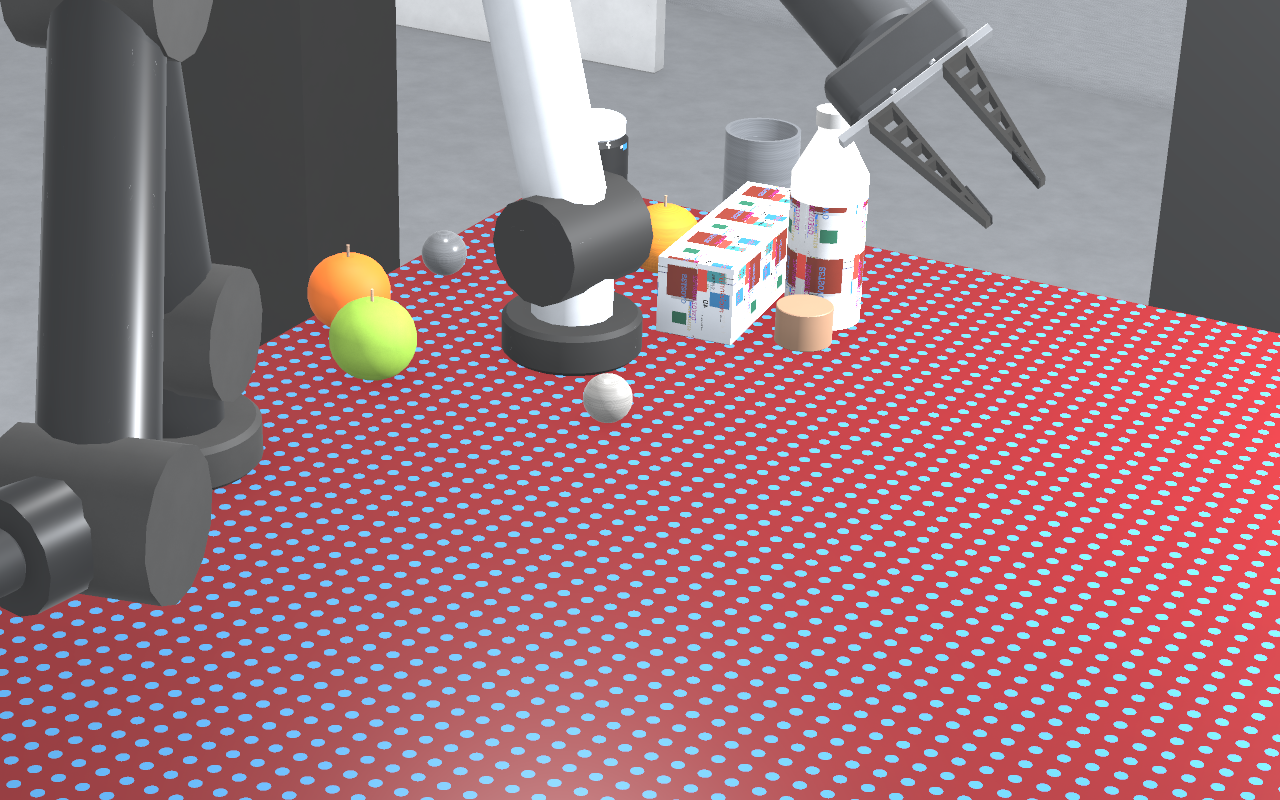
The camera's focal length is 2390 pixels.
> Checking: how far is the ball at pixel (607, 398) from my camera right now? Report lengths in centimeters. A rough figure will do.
183 centimetres
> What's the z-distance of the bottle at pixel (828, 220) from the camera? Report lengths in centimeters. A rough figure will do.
199 centimetres
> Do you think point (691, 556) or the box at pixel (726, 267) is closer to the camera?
Point (691, 556)
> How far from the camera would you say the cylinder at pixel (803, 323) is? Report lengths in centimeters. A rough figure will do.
197 centimetres
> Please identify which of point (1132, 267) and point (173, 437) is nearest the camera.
Point (173, 437)
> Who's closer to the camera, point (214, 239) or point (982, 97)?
Point (982, 97)
